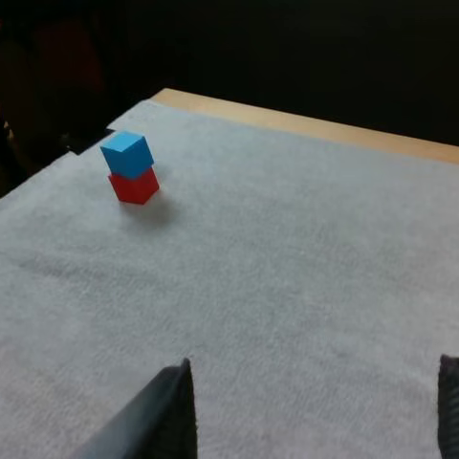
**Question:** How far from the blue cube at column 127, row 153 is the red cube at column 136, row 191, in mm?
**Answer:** 53 mm

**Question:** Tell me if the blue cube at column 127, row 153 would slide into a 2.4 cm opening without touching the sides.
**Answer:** no

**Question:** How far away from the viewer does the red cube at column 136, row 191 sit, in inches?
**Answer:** 28.6 in

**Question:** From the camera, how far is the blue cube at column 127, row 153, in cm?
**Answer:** 69.4 cm

